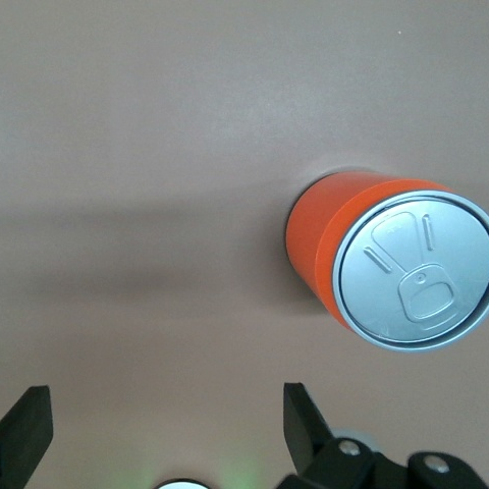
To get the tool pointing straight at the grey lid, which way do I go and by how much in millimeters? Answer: right: 232 mm, up: 19 mm
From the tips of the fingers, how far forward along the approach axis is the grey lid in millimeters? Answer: 216 mm
